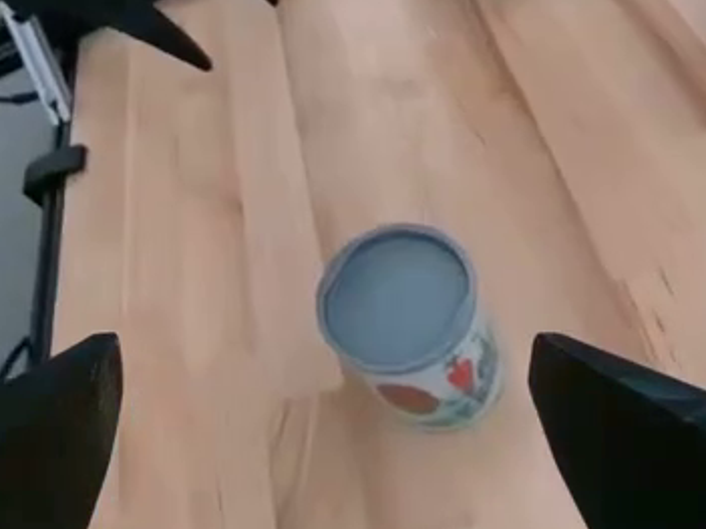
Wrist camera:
[request] How much distance separates the camera from the surface at (479, 85)? Use centimeters. Digits only.
[reply] 40.9
[request] Is the surface at (391, 348) or is the surface at (449, 523) the farther one from the camera?
[reply] surface at (449, 523)
[request] Roughly how far is the surface at (449, 523) from the surface at (479, 85) in the actual scene? Use centimeters. Digits only.
[reply] 25.3
